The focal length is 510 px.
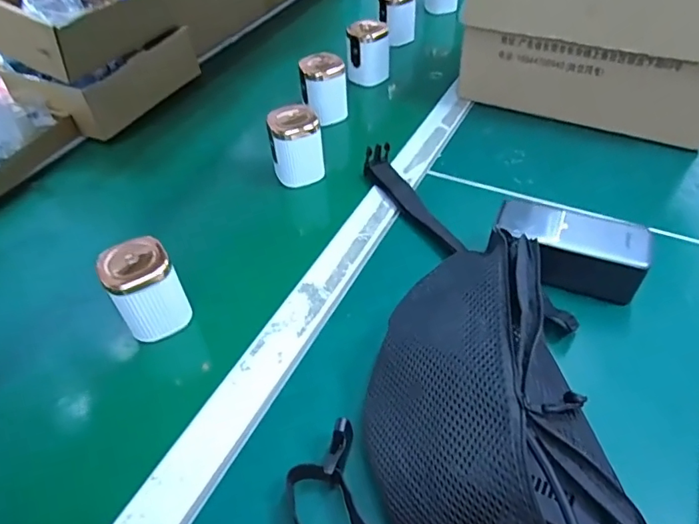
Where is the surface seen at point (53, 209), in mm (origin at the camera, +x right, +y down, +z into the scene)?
(-370, -65, 636)

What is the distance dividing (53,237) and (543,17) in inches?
25.32

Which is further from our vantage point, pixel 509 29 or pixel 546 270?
pixel 509 29

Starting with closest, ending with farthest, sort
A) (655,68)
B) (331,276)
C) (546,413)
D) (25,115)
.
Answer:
(546,413) < (331,276) < (655,68) < (25,115)

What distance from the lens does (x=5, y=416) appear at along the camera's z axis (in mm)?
587

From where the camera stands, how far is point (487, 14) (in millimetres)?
608

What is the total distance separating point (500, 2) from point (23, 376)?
0.72 m

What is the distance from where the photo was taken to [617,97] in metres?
0.59

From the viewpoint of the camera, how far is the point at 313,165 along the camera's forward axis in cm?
59.3

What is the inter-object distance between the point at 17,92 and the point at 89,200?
0.20 m

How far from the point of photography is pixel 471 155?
0.61 metres

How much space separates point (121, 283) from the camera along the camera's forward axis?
0.41 m

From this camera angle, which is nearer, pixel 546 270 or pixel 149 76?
pixel 546 270

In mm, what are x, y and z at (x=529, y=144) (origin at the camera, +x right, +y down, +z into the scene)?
(220, -143, 623)

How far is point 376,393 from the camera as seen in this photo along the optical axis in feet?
1.18

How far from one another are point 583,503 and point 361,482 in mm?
145

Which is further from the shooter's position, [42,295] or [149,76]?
[149,76]

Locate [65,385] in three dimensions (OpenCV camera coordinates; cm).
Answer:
(-35.7, 15.6, 63.4)

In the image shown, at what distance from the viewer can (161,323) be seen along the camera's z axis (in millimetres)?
438

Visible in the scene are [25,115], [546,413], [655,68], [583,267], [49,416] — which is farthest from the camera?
[25,115]

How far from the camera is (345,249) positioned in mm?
506

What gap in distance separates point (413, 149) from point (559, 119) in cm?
19.4

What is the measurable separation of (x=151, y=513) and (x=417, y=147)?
47.0cm
